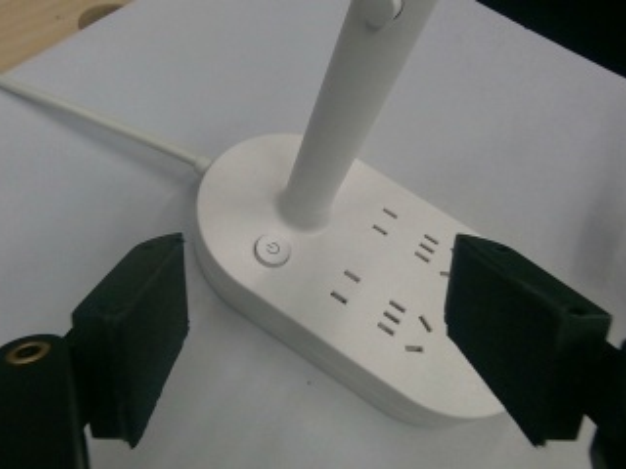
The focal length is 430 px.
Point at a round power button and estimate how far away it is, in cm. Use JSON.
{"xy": [274, 253], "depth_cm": 18.9}
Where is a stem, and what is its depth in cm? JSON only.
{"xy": [335, 127], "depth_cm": 14.7}
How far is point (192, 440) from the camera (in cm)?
17.5
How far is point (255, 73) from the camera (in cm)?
29.3
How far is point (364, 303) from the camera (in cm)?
18.7
